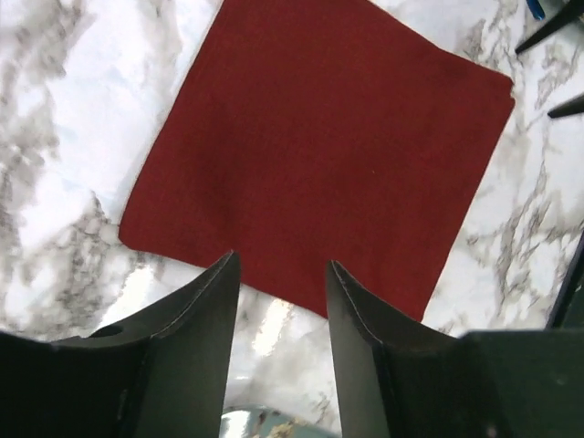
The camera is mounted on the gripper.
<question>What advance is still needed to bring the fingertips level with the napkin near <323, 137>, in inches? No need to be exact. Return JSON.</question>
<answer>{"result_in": 6}</answer>
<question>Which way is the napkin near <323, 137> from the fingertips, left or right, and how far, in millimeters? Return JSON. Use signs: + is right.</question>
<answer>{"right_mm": 29}</answer>
